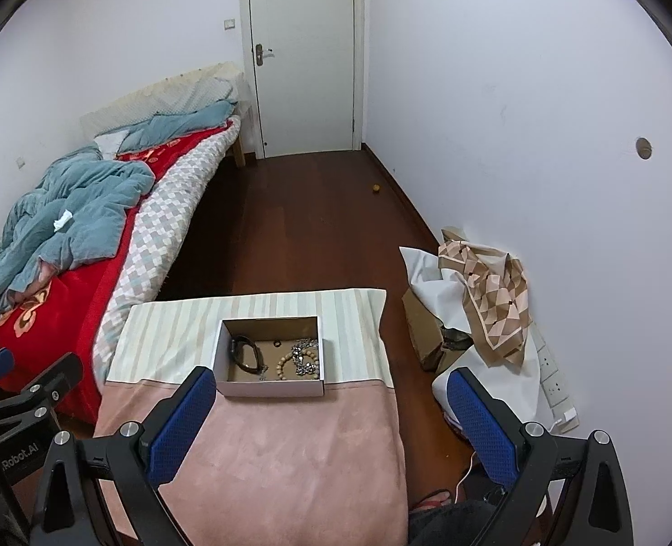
Of the two, the cloth-covered table at pixel [279, 457] and the patterned scarf at pixel [492, 294], which one is farther back?
[A] the patterned scarf
[B] the cloth-covered table
A
Check whether the distance from the camera to the small white cardboard box at pixel [224, 339] exceeds 0.2 m.
[A] Yes
[B] No
A
So how far away from us is the spot at pixel [353, 360] in this picture?
[A] 0.736 m
[B] 0.324 m
[C] 1.109 m
[D] 0.488 m
D
